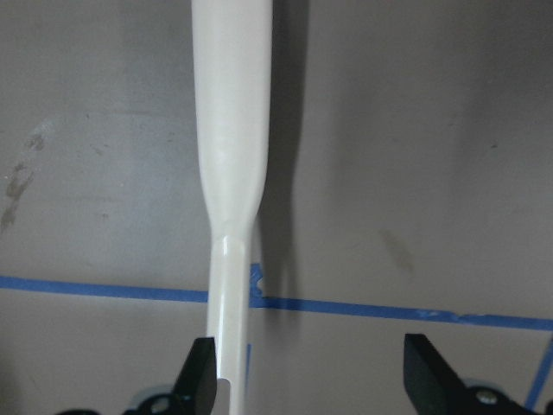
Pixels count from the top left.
What's the depth to the surface at [271, 306]? Report lengths in mm.
325 mm

What's the depth of the surface at [509, 266] in this frame? Report lengths in mm.
313 mm

Which object has the greater depth, the surface at [337, 310] or the surface at [253, 81]?
the surface at [337, 310]

Depth estimate for the surface at [193, 354], please. Report lengths in mm.
137 mm

distance the surface at [337, 310] and the surface at [193, 354]
Report lengths in mm.
207 mm

Can you measure the surface at [422, 56] to the surface at [509, 266]? Report lengths in mm.
175 mm

Camera-to-surface at [422, 56] range? Report lengths in mm.
267 mm

